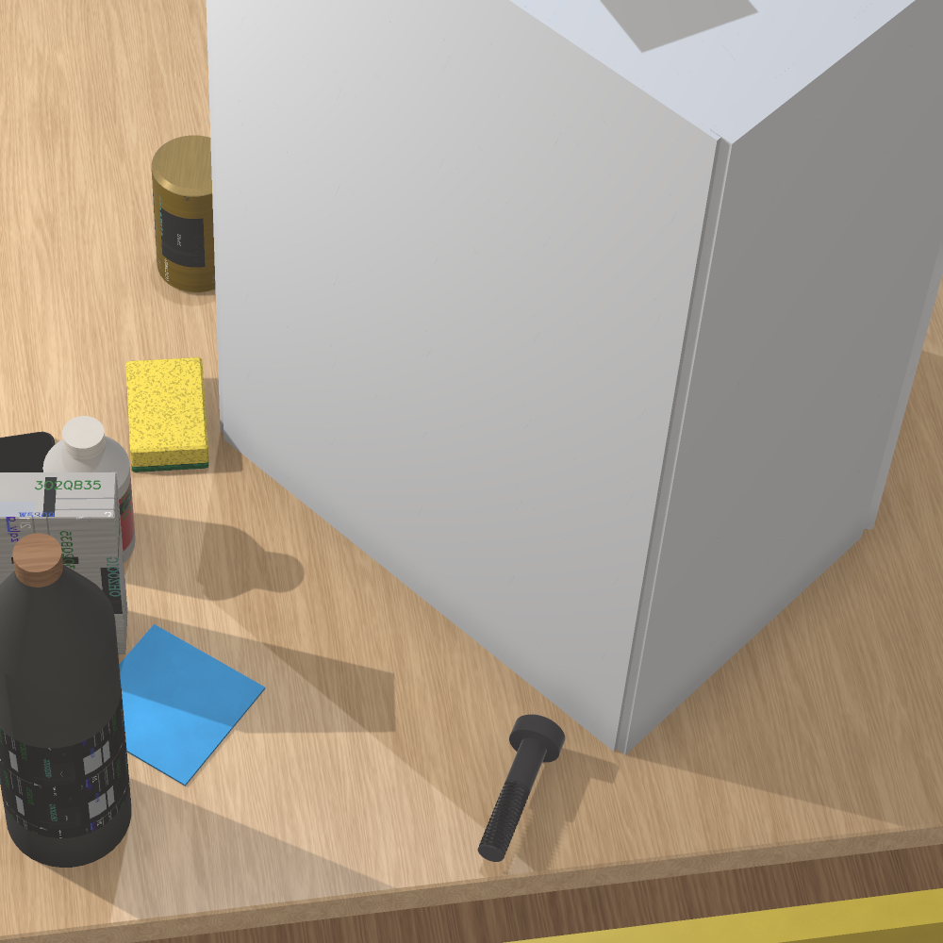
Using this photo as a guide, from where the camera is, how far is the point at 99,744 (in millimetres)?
1850

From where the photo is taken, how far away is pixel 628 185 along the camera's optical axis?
1.619 meters

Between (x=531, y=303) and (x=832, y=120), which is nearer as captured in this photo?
(x=832, y=120)

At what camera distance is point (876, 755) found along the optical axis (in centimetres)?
204.1

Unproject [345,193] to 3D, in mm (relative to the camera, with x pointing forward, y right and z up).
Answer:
(1847, -83, 183)

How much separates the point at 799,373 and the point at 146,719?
0.544 m

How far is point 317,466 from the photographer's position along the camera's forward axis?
6.901 ft

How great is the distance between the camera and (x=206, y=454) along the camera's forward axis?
215.7 centimetres

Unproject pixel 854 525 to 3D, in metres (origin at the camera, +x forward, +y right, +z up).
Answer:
(2.131, 0.291, -0.041)

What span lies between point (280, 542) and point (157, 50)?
0.544 meters

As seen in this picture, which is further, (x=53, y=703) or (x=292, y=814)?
(x=292, y=814)

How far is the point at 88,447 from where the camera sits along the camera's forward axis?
2011mm

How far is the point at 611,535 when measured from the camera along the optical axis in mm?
1858

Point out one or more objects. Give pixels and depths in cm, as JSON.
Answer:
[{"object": "can", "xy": [184, 213], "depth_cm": 220.2}, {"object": "sponge", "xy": [167, 415], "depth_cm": 216.6}]

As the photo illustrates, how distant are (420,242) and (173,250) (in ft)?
1.552

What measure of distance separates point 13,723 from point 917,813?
0.651 meters

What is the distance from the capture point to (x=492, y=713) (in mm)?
2047

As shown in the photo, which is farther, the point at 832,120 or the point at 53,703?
the point at 53,703
